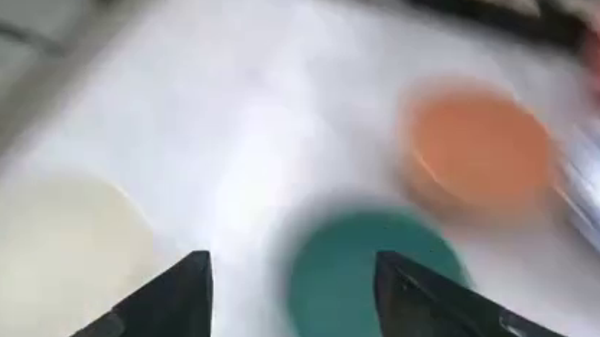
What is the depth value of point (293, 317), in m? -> Close to 0.375 m.
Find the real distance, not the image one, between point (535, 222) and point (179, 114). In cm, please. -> Straight line: 40.7 cm.
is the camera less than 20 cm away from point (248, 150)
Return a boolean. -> False
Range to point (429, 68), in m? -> About 0.669 m from the camera.
